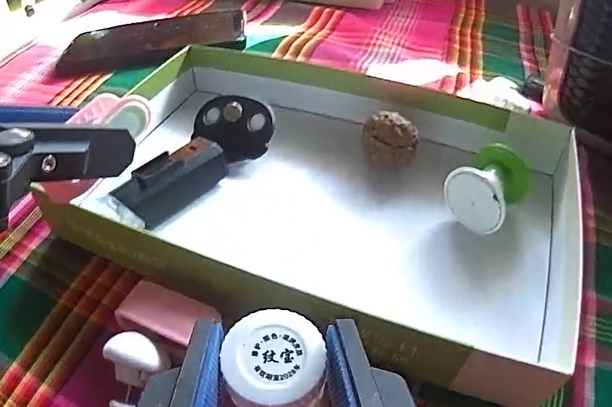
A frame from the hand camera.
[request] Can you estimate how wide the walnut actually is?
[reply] 0.029 m.
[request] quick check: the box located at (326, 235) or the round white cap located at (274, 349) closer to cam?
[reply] The round white cap.
